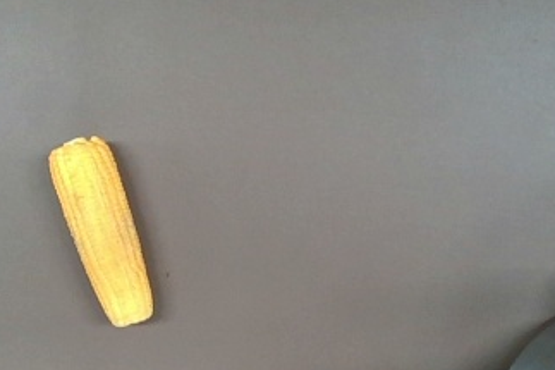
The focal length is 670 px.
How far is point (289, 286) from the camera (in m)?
0.576
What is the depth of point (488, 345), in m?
0.587
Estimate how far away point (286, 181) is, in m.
0.559
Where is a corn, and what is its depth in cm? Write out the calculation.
Position in the image: (83, 164)
Edge pixels: (73, 139), (134, 322)
Apparent size = √((134 − 73)² + (322 − 139)²) = 193 px
Actual size ≈ 15.3 cm
Distance from the camera = focal length × actual size / apparent size = 670 × 15.3 / 193 = 53.1 cm
